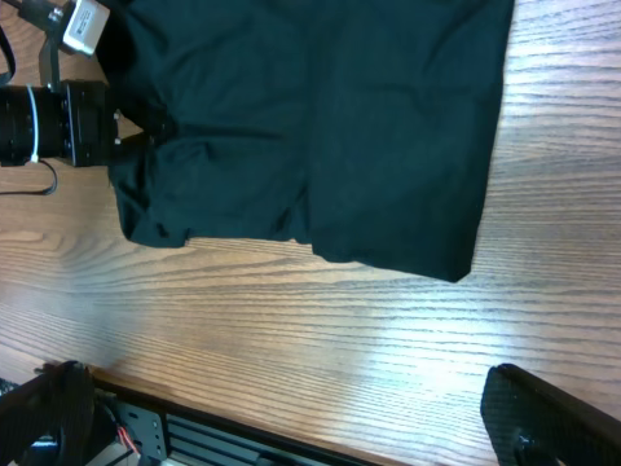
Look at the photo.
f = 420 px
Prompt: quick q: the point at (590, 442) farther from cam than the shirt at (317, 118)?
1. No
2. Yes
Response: 1

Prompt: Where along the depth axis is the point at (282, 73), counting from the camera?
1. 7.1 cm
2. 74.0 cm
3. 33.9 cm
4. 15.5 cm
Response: 3

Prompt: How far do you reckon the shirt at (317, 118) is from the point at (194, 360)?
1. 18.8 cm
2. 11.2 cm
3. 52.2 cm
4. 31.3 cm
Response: 4

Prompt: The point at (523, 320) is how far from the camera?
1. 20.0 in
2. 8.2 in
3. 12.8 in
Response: 3

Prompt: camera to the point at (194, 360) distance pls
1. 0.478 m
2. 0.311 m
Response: 1

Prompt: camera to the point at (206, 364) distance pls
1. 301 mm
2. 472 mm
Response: 2

